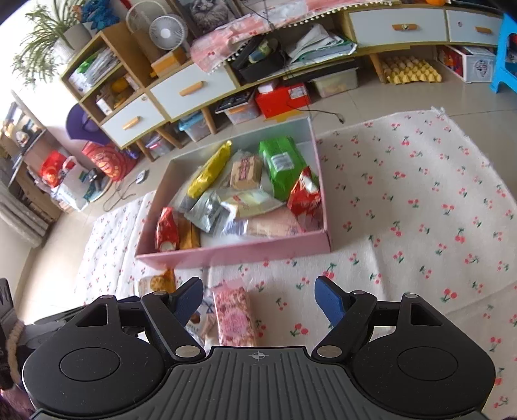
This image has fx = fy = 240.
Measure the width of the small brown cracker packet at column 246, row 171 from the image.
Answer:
39 mm
